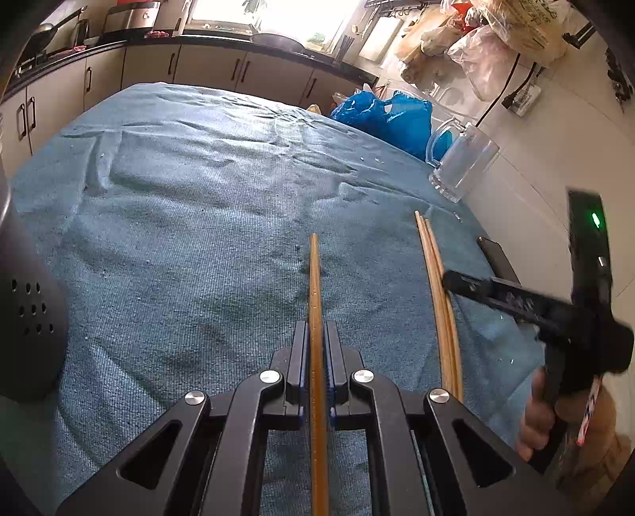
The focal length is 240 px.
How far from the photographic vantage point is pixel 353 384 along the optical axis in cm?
7.2

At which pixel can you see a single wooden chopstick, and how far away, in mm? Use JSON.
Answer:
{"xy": [314, 278], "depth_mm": 153}

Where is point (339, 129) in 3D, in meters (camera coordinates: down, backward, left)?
(-0.240, -0.383, -0.043)

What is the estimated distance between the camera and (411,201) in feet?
1.00

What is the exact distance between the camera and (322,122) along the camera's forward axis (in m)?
0.38

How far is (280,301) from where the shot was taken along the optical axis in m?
0.14

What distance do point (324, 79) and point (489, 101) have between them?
92.2 cm

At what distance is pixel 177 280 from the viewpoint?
118 millimetres

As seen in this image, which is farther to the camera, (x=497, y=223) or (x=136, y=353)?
(x=497, y=223)

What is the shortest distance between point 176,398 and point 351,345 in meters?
0.10

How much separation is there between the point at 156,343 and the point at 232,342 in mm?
39

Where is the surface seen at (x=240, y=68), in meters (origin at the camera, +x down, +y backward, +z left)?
(-1.023, -0.911, 0.385)

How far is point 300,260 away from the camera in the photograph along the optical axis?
163 mm

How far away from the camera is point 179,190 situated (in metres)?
0.16

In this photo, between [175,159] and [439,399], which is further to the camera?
[175,159]

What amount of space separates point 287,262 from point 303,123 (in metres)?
0.28

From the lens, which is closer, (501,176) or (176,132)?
(176,132)

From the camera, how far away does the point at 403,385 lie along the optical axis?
0.439 ft
